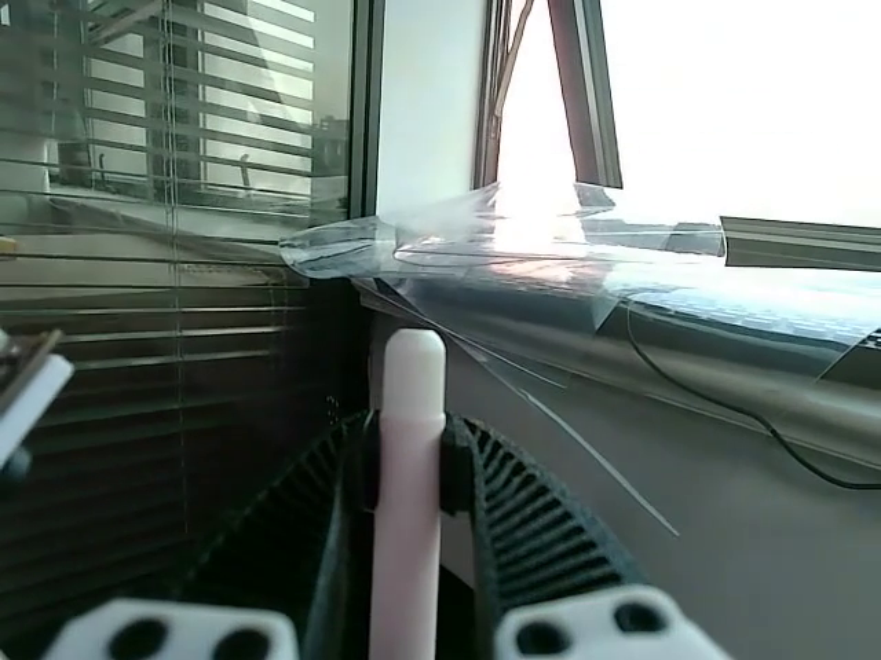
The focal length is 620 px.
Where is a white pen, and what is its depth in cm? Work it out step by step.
Position in the image: (409, 516)
Edges: (379, 493), (438, 496)
Span in the image = √((438 − 379)² + (496 − 493)²) = 59 px
Actual span ≈ 1.2 cm
Depth = focal length × actual span ÷ span in the image = 620 × 1.2 ÷ 59 = 12.6 cm
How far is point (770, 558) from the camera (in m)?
0.340
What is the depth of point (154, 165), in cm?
48.4
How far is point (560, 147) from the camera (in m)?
0.708
